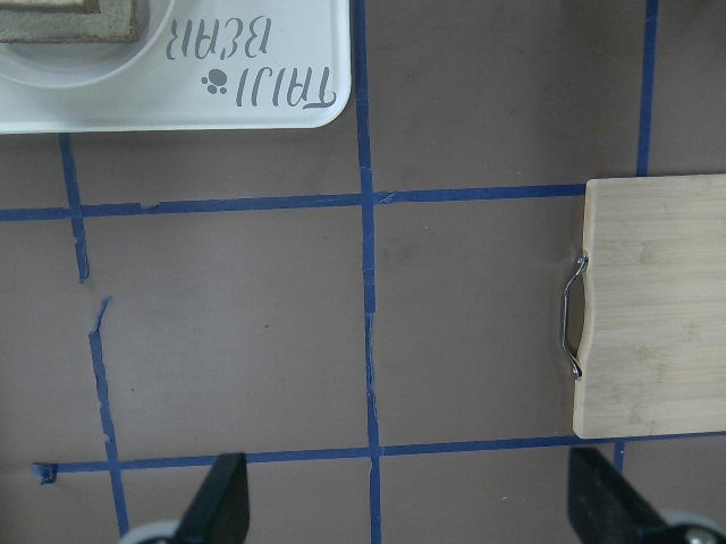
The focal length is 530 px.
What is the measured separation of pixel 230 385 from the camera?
47.6cm

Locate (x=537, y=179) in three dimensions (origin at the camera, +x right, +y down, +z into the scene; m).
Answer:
(0.145, -0.078, 0.447)

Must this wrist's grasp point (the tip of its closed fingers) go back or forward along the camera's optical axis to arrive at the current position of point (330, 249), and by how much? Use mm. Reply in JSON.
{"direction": "forward", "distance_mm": 293}

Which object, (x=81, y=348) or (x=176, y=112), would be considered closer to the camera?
(x=176, y=112)

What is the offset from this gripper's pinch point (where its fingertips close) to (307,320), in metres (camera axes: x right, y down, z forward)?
(-0.062, -0.015, 0.306)

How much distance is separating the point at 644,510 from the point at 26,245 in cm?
48.4

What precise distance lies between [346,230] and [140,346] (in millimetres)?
209

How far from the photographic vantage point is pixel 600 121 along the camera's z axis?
0.438m

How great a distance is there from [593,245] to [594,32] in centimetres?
17.2

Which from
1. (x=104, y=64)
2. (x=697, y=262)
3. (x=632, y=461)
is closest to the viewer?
(x=104, y=64)

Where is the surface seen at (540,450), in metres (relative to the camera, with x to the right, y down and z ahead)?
(0.166, 0.169, 0.500)

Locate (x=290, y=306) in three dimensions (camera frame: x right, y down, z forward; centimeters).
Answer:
(-6.5, 3.0, 46.3)

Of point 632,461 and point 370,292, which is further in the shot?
point 632,461

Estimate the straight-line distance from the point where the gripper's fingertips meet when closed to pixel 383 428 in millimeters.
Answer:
342

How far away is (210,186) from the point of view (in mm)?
439

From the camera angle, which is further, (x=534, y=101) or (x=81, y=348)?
(x=81, y=348)

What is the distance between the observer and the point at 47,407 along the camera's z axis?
47.3cm

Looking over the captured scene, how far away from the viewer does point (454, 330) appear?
47.2cm

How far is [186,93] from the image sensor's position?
1.375ft

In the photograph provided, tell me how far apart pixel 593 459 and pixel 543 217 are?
1.135 feet

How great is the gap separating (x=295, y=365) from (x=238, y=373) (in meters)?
0.051

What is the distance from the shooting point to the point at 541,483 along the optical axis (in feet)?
1.665

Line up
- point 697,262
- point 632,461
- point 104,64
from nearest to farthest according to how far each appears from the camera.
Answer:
point 104,64 < point 697,262 < point 632,461

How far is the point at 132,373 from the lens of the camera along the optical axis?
1.539 ft

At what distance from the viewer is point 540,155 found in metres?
0.443

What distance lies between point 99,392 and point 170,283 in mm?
122

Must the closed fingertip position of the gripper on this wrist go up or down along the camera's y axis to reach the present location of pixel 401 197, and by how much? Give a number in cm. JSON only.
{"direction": "up", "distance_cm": 12.1}
